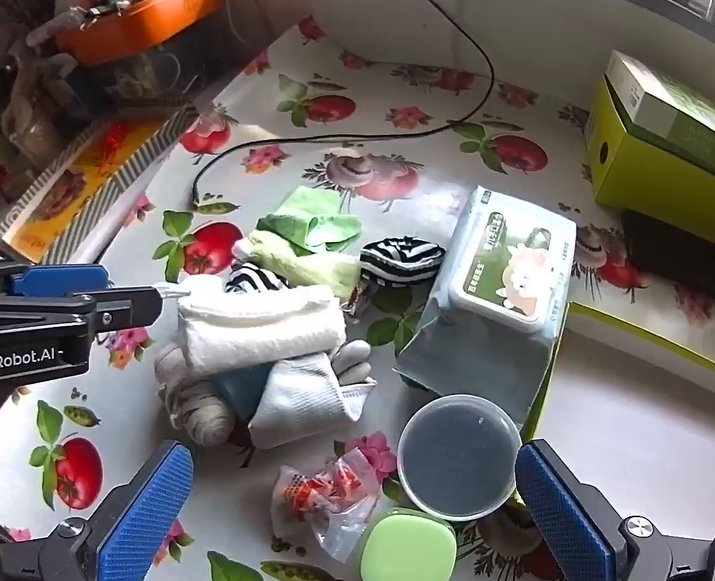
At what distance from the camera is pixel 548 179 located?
38.1cm

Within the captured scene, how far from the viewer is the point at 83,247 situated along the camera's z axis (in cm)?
41.1

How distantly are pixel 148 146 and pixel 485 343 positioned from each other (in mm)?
495

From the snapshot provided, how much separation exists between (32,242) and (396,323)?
21.55 inches

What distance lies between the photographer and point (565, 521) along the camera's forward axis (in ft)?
0.239

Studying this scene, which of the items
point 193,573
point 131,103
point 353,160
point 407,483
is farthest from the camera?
point 131,103

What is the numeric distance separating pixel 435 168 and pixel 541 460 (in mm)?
355

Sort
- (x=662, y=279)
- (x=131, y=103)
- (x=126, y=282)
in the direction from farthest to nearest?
(x=131, y=103)
(x=126, y=282)
(x=662, y=279)

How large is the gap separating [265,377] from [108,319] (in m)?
0.119

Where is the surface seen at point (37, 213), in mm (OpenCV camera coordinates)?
(-522, -145, 474)

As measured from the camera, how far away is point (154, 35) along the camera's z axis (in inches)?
16.46

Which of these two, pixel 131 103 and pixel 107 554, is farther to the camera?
pixel 131 103

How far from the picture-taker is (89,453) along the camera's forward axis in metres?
0.264

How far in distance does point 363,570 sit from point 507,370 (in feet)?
0.480

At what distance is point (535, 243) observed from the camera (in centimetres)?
25.4

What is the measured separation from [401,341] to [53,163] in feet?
2.160

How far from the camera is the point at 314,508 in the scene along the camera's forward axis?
8.33 inches

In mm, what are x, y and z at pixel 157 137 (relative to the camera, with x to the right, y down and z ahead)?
(-278, -224, 470)

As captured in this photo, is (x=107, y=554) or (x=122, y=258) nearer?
(x=107, y=554)

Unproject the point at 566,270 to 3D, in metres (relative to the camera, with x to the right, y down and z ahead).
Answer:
(0.147, -0.017, 0.248)

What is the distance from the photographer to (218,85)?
0.589 m

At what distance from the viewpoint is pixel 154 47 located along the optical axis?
0.455 metres
